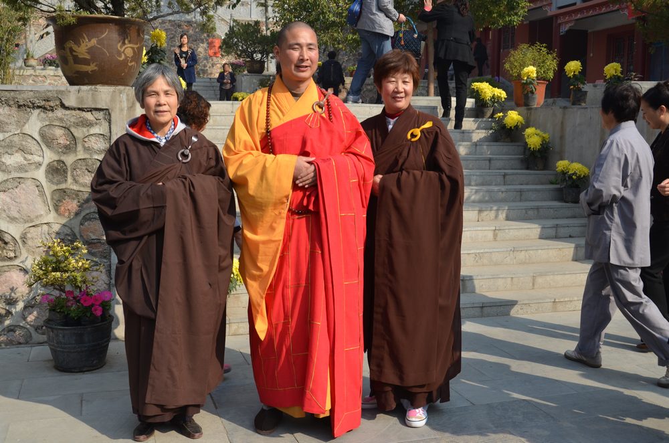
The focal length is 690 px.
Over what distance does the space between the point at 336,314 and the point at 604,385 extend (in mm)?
1888

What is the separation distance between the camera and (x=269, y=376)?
3.50m

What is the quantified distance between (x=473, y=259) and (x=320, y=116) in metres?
3.28

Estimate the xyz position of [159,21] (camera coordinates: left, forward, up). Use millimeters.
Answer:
(7404, 29359, 8452)

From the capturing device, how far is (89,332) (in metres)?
4.32

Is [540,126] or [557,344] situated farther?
[540,126]

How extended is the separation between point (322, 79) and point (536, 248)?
25.9 ft

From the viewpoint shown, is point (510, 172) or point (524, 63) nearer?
point (510, 172)

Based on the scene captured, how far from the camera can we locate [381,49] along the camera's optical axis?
30.6 ft

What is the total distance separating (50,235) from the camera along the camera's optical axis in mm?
4789

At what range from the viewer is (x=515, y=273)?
6121 millimetres

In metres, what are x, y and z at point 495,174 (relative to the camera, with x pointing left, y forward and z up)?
(-1.85, 7.98, 0.54)

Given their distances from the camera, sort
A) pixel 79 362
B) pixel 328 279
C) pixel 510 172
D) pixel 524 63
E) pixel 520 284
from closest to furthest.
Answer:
pixel 328 279 → pixel 79 362 → pixel 520 284 → pixel 510 172 → pixel 524 63

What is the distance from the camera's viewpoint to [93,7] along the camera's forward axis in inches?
202

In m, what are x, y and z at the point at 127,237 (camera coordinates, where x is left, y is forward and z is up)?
(1.01, 3.37, -0.08)

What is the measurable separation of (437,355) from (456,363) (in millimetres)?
223

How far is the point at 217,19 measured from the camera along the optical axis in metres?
29.0

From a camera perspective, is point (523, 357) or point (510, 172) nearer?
point (523, 357)

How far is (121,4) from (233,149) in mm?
2373

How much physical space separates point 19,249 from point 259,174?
90.4 inches

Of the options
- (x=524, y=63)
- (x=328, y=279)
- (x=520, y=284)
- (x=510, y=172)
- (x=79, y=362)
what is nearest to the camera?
(x=328, y=279)

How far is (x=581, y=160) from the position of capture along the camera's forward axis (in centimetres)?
799

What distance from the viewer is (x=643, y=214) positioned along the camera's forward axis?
14.0 feet
